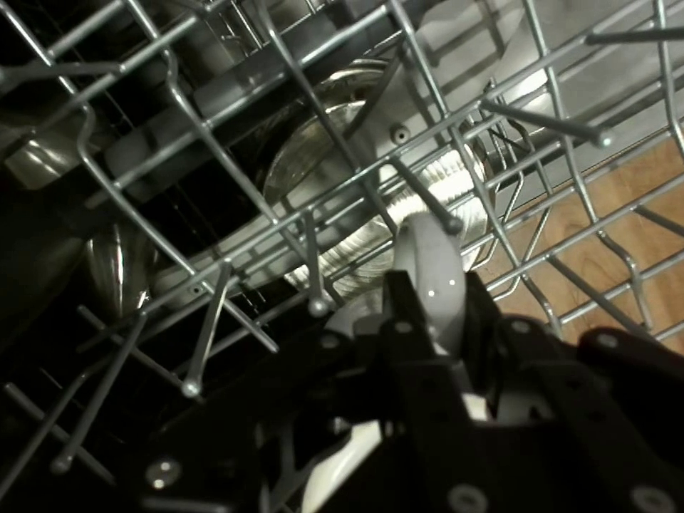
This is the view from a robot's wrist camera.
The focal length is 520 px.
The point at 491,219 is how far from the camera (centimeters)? ~24.1 cm
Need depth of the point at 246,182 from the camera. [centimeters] ~20.0 cm
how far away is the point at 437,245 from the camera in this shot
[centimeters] ~16.5 cm
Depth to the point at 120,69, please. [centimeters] ~20.4 cm
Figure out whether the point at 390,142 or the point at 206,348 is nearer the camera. the point at 206,348
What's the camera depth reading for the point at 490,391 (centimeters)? ~14.2 cm
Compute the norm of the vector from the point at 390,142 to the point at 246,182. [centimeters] ~8.1 cm
